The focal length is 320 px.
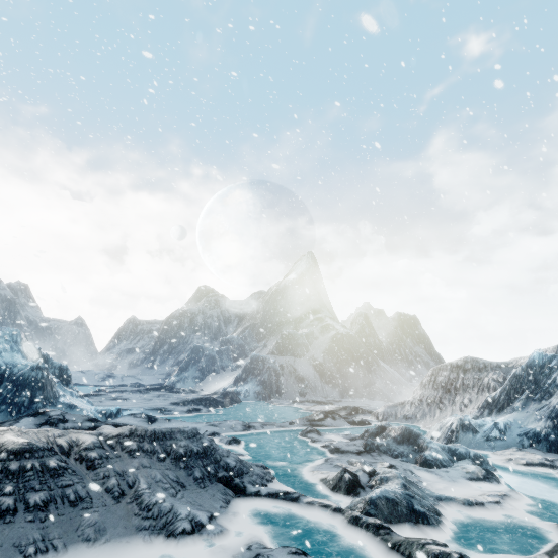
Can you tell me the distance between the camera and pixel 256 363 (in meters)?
46.4

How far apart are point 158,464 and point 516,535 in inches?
347

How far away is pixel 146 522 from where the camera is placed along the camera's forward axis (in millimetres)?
6541

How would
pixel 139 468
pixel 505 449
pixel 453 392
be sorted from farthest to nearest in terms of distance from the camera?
pixel 453 392, pixel 505 449, pixel 139 468

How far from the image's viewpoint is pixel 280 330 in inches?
2601

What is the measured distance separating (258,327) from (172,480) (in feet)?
200

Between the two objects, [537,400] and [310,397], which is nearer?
[537,400]

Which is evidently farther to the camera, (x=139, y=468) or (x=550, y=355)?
(x=550, y=355)

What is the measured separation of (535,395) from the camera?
63.8ft

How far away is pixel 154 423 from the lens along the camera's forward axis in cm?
1729

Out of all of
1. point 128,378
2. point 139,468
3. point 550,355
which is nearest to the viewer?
point 139,468

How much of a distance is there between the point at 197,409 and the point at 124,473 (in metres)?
19.7

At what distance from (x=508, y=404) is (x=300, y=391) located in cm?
2747

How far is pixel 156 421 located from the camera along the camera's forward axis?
695 inches

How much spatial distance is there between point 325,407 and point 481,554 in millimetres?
26172

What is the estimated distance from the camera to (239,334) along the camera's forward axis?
68447 mm

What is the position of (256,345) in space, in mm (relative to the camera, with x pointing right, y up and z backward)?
(-4532, -13562, -64028)

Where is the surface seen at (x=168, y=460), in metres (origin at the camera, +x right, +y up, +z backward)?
(-3.00, -4.94, -8.72)

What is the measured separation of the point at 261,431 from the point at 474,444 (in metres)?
11.0

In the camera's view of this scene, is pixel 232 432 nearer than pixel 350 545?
No

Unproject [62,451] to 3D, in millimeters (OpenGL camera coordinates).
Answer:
(-5433, -4352, -7997)

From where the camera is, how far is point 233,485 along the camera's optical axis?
875 centimetres

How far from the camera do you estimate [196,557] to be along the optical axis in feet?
19.4
